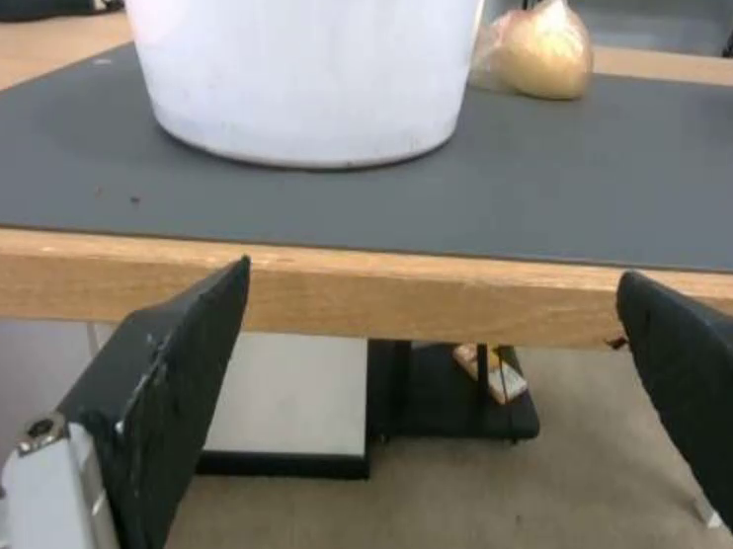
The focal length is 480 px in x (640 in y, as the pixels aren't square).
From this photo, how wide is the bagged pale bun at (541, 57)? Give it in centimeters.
8.3
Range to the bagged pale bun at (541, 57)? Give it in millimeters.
394
